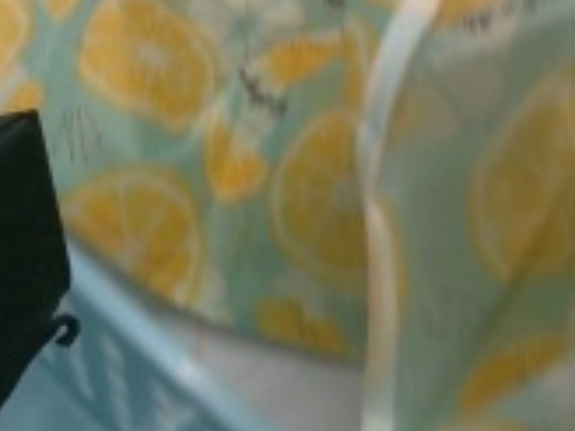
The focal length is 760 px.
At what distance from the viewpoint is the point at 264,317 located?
231 mm

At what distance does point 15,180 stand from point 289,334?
16.1 centimetres

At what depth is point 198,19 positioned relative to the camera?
0.262 metres

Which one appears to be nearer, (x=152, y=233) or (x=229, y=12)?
(x=152, y=233)

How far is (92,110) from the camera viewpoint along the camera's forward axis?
9.25 inches

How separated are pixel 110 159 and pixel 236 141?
3.8 cm

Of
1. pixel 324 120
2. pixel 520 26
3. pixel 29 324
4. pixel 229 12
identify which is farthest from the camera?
pixel 229 12

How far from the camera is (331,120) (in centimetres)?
22.6

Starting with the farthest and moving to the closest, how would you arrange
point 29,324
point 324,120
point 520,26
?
point 324,120 → point 520,26 → point 29,324

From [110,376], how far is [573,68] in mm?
124

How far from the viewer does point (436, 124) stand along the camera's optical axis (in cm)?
16.0

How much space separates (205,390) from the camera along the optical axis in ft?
0.471

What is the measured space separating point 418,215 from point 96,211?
10.7 centimetres

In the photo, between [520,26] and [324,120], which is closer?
[520,26]

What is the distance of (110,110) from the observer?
0.235m

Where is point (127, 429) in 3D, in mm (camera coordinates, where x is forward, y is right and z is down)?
(199, -40, 54)

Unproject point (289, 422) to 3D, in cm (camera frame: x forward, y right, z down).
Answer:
(22.2, 0.1, 6.0)

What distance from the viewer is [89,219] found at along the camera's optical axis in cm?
22.9

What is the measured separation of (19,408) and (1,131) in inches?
6.37

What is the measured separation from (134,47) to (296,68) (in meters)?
0.051

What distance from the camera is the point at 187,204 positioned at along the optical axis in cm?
23.4

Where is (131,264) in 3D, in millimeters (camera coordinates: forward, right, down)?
(230, -45, 14)
